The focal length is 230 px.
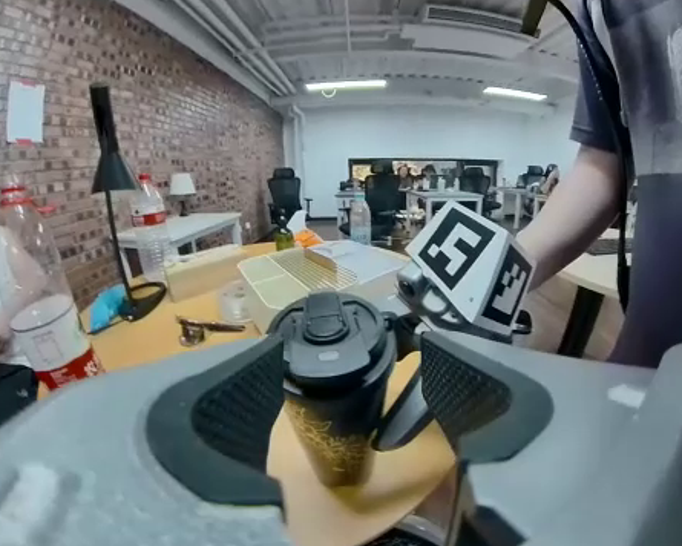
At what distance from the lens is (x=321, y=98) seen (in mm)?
3338

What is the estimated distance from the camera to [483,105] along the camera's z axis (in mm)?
3167

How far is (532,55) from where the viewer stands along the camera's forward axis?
1.739 m

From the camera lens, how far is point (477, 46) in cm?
161.0

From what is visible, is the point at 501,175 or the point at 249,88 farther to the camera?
the point at 501,175

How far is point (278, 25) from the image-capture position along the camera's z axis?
1641 mm

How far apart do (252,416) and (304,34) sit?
3.100 metres

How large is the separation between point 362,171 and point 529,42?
3.448 meters

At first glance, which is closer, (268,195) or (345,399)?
(345,399)

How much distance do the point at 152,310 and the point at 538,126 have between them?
6.430 metres

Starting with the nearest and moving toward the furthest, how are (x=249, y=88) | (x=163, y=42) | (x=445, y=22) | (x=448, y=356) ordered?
1. (x=448, y=356)
2. (x=163, y=42)
3. (x=445, y=22)
4. (x=249, y=88)

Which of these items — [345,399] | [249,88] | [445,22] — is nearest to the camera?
[345,399]

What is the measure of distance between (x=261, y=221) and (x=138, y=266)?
225.9cm

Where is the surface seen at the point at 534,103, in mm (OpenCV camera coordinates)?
(3924, -3174, 2968)

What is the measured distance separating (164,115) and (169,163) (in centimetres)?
39.9

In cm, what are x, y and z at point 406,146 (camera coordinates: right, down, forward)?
(130.7, -244.4, 397.6)

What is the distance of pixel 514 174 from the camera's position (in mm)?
3952

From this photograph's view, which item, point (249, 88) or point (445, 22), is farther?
point (249, 88)

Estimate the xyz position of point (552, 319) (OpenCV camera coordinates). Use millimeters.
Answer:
(1506, 414, 1348)

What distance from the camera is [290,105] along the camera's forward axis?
3.379m

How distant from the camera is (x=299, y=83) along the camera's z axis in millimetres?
3206

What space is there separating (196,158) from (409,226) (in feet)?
11.489

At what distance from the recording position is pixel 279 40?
1797 millimetres
